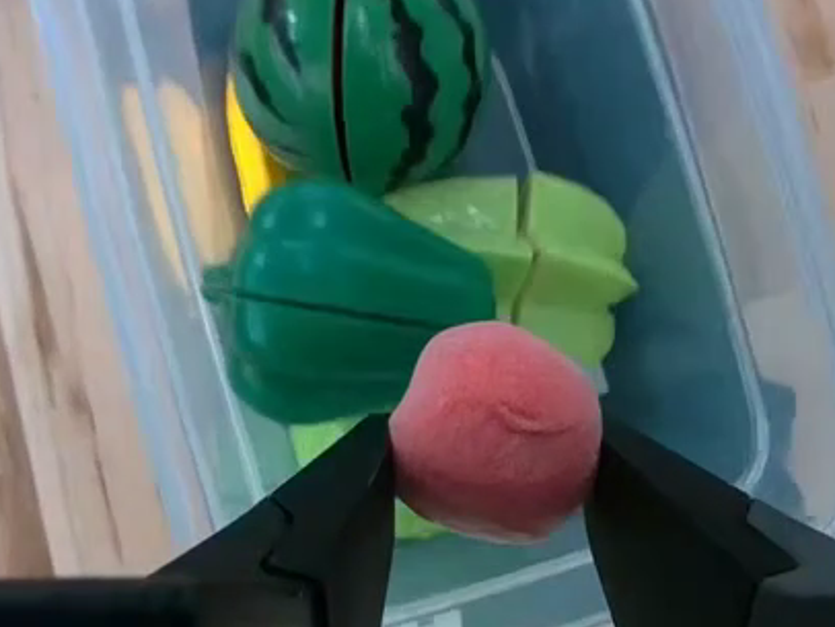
Query: Find the real distance, not the image one, between the pink fruit at pixel (494, 430) and the dark green pepper at pixel (342, 301). Use centimetres.
Result: 4.5 cm
Query: In this image, is the pink fruit at pixel (494, 430) narrower than 5.1 cm? (Y/N)
Result: Y
Query: Distance of the light green star fruit at pixel (548, 266) relative to the striped watermelon at pixel (358, 64) in centimetres?
Result: 6.1 cm
